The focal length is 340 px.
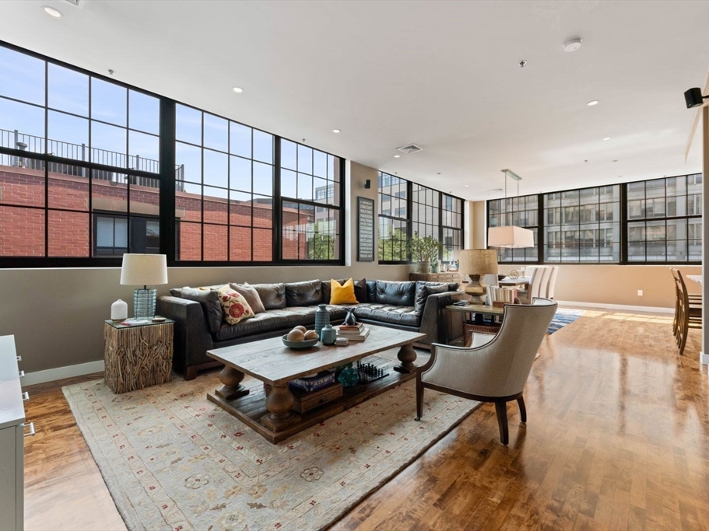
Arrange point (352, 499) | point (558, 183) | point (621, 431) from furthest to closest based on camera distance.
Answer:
point (558, 183)
point (621, 431)
point (352, 499)

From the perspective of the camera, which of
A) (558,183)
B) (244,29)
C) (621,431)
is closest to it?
(621,431)

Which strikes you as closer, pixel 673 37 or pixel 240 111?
pixel 673 37

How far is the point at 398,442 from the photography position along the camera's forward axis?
2048 mm

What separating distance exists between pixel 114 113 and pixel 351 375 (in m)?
3.54

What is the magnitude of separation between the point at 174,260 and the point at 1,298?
1427 millimetres

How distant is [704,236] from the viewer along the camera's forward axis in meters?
3.45

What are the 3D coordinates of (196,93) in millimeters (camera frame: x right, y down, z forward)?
(-1655, -1802, 3616)

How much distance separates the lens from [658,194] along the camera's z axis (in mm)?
7306

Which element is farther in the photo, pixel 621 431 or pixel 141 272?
pixel 141 272

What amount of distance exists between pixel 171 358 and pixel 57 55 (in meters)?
2.83

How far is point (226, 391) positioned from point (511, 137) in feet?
15.4

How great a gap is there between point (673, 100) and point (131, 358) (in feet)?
19.3

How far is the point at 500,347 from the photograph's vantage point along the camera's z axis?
198cm

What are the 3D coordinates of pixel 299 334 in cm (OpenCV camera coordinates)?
(-42, 52, 260)

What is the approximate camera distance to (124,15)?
97.2 inches

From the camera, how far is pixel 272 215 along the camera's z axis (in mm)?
4922

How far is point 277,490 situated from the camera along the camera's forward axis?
1.63 metres

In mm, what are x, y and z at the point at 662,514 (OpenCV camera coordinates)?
(1331, 1076, 1471)

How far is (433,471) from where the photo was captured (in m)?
1.78

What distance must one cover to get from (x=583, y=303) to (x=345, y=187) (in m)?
6.34

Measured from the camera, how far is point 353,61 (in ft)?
9.75

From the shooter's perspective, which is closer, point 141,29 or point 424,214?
point 141,29
